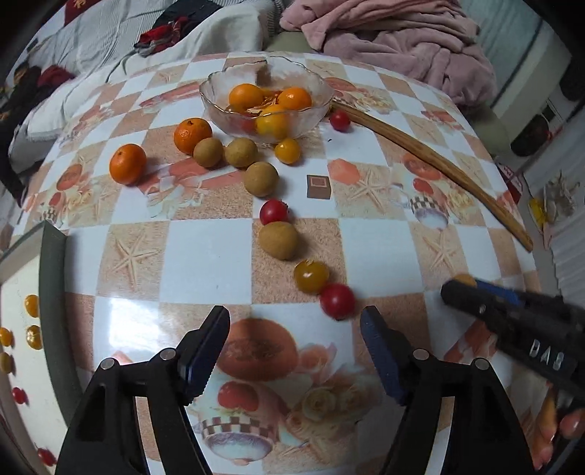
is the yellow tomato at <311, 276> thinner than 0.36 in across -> no
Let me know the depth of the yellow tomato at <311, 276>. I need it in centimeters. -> 13.4 cm
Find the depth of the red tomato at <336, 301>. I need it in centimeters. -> 13.0 cm
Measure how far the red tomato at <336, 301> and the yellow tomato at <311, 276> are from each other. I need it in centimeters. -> 2.1 cm
